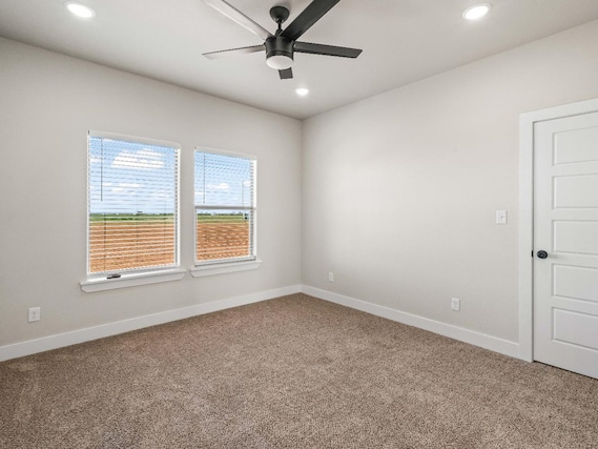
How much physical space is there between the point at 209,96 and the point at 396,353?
3.73 meters

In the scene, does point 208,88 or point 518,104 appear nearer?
point 518,104

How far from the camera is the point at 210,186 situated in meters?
4.18

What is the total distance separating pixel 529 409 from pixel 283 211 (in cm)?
369

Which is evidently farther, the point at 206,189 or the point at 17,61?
the point at 206,189

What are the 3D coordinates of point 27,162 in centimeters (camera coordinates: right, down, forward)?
(-248, -57, 295)

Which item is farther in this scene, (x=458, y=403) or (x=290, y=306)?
(x=290, y=306)

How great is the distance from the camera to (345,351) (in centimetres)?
296

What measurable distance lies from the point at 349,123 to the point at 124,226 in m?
3.11

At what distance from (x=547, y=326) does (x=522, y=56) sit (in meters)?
2.41

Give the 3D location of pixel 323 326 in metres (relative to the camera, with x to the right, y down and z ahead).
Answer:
(0.28, 1.18, 3.63)

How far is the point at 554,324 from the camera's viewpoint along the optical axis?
264 centimetres

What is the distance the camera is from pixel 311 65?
324cm

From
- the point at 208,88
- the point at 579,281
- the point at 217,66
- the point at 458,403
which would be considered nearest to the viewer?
the point at 458,403

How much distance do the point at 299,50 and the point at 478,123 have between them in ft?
6.45

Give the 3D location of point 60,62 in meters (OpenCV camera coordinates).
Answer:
(-2.29, -1.56, 3.09)

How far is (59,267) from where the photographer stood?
3106 mm

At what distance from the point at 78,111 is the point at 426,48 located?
3.42 m

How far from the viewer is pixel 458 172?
3242mm

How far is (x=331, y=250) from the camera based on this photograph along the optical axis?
15.4 ft

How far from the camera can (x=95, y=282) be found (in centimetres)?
327

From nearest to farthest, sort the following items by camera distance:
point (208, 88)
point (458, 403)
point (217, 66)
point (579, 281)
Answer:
1. point (458, 403)
2. point (579, 281)
3. point (217, 66)
4. point (208, 88)

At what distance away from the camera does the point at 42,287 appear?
3029 mm
